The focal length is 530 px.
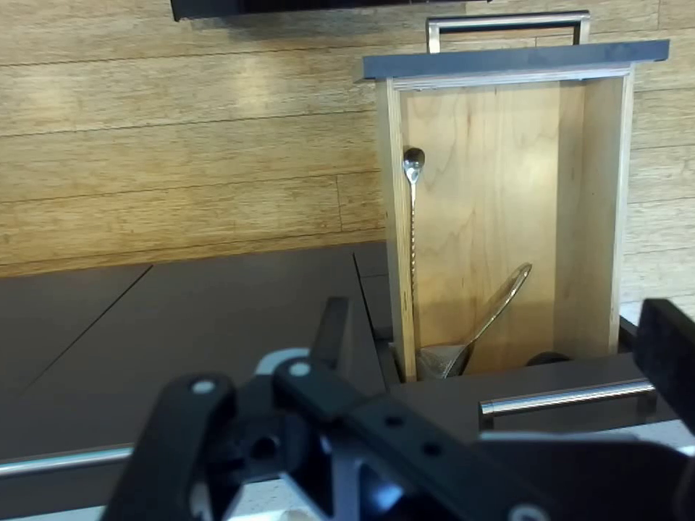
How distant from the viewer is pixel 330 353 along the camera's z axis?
0.127 meters

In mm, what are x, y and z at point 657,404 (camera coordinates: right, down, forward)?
(297, 138, 484)

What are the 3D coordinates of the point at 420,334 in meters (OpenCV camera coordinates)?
(0.098, 0.099, 0.699)

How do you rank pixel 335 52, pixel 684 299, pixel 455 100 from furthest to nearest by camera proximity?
1. pixel 684 299
2. pixel 335 52
3. pixel 455 100

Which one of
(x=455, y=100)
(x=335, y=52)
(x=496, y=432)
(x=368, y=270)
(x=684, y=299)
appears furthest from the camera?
(x=684, y=299)

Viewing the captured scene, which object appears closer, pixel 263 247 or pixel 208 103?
pixel 208 103

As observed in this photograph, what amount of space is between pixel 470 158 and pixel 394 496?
1.955ft

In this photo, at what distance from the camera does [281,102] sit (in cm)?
116.5

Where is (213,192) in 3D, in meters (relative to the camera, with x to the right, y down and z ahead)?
(-0.297, -0.153, 1.214)

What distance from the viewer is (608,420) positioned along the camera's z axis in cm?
46.1

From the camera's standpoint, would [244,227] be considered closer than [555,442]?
No

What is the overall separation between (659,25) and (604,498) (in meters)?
1.388

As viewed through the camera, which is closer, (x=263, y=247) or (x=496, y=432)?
(x=496, y=432)

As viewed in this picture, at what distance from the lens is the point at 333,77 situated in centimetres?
115.2

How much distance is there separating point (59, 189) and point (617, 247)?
110.9 cm

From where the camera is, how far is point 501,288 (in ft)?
2.254

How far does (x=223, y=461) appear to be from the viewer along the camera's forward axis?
0.357 feet

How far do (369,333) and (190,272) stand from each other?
524mm

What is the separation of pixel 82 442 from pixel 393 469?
548 mm

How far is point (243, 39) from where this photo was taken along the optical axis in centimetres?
113.0

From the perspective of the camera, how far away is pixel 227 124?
3.854 feet

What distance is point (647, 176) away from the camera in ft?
4.095

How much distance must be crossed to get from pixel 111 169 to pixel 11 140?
0.195 meters
